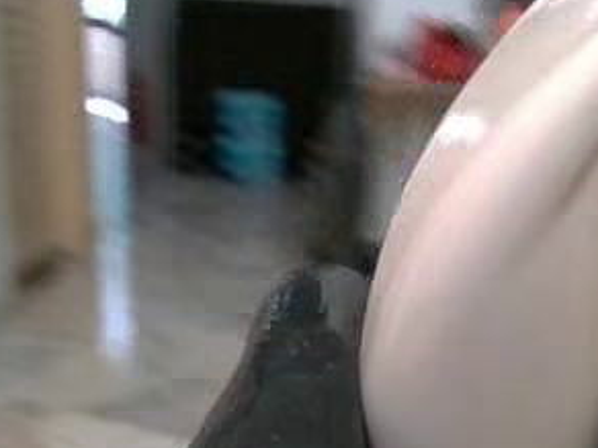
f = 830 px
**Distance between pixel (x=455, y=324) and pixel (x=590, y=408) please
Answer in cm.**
~1.3cm

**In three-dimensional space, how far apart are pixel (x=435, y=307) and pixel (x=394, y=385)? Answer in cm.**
They're about 0.8cm apart.

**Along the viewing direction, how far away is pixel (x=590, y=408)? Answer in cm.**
About 6.1cm.

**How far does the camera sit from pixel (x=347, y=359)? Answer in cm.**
Looks like 7.2cm.

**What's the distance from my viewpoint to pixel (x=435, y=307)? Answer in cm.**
6.0cm from the camera.

